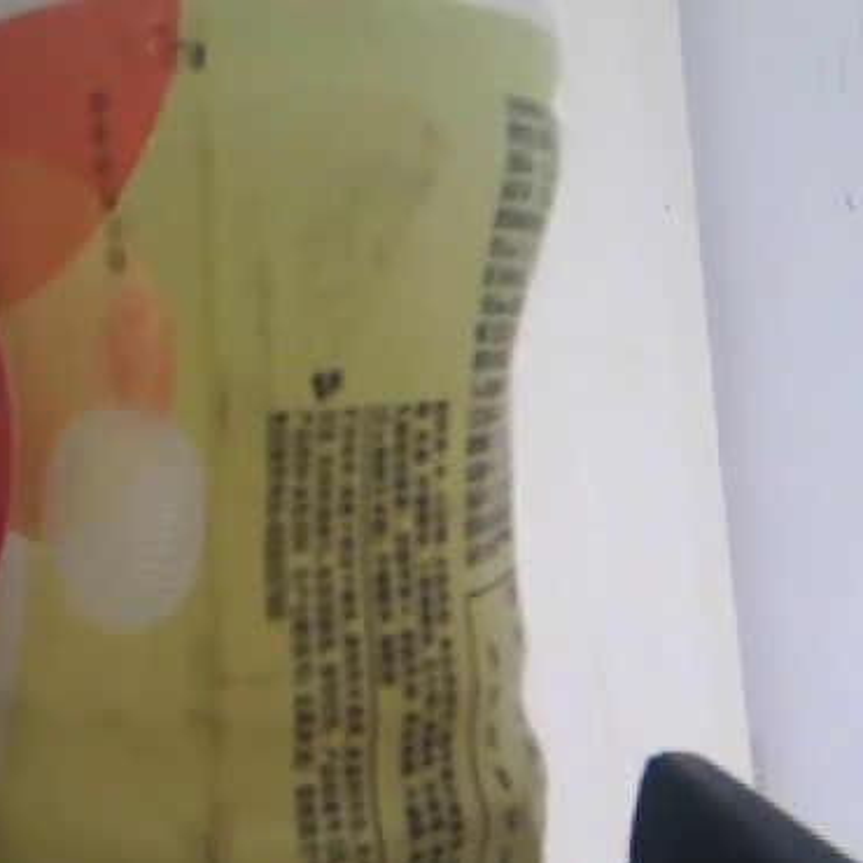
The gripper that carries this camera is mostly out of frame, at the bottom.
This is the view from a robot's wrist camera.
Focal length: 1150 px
Are the gripper fingertips closer than 1 centimetre to the yellow bottle near column 274, row 586? Return a boolean. Answer: False
